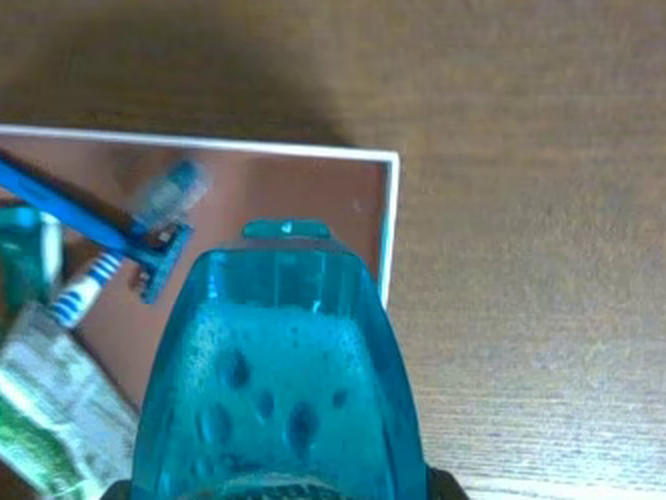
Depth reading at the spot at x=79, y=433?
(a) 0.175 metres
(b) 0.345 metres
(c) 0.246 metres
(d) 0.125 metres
(c)
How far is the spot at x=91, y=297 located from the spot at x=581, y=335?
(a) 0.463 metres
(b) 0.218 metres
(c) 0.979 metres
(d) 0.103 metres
(b)
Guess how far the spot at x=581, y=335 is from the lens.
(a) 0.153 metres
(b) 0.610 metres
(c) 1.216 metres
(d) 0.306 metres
(d)
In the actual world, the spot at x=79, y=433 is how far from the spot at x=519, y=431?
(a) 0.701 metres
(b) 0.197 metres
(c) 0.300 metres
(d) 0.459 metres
(b)
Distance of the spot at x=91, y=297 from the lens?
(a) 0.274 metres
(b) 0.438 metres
(a)
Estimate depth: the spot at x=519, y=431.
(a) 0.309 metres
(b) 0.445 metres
(a)
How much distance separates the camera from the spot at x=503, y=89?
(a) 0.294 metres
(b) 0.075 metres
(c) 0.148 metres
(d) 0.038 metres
(a)
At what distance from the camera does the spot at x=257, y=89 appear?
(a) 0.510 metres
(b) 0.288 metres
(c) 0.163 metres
(b)
